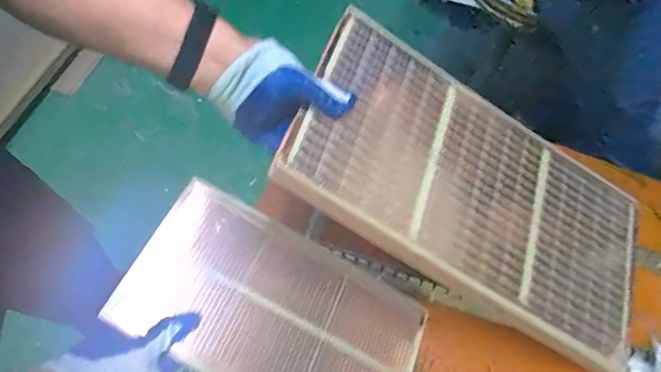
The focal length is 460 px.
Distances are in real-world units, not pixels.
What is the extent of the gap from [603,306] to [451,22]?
131.2 cm

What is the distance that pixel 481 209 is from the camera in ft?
1.864

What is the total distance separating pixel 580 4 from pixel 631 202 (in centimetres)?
37.2

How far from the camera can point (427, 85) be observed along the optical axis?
1.961 ft

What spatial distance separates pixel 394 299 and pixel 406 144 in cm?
20.0

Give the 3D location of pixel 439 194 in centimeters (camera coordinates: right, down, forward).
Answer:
(12.4, 1.0, 54.8)

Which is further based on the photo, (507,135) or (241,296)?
(507,135)

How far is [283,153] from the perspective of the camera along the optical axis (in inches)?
18.15

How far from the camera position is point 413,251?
503 millimetres

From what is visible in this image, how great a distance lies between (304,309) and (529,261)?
0.273 meters

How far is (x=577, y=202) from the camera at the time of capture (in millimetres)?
647

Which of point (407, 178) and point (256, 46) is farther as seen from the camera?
point (407, 178)

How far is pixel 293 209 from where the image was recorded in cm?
62.0

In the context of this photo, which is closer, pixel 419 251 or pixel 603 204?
pixel 419 251

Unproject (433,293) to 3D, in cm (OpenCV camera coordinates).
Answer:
(13.9, 14.7, 64.4)

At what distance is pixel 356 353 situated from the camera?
1.795ft

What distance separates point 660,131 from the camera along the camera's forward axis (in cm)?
111.9

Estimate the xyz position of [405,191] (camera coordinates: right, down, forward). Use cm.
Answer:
(8.2, 0.7, 52.3)

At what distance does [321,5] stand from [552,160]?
166.9cm

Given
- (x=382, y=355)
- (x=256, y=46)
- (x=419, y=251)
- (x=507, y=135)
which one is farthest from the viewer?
(x=507, y=135)

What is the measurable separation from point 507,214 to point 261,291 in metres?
0.312

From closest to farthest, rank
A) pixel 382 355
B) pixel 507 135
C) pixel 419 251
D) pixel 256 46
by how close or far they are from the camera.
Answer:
pixel 256 46 → pixel 419 251 → pixel 382 355 → pixel 507 135

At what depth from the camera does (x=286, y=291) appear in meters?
0.554
